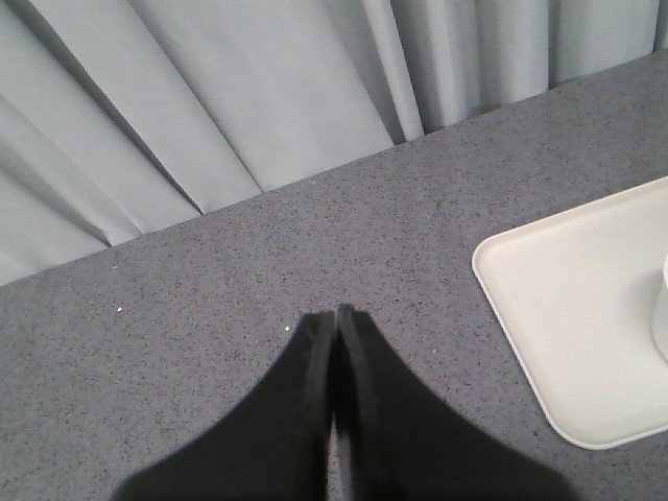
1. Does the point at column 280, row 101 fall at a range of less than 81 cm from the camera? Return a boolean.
true
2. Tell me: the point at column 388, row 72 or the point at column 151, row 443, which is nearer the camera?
point at column 151, row 443
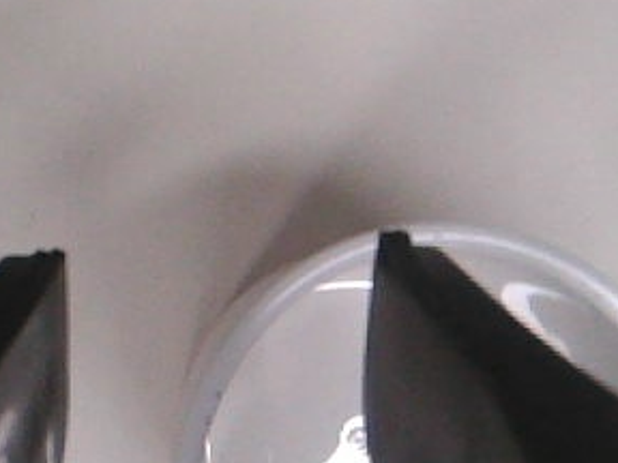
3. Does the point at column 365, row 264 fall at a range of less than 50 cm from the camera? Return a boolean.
true
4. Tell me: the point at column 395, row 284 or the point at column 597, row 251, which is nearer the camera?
point at column 395, row 284
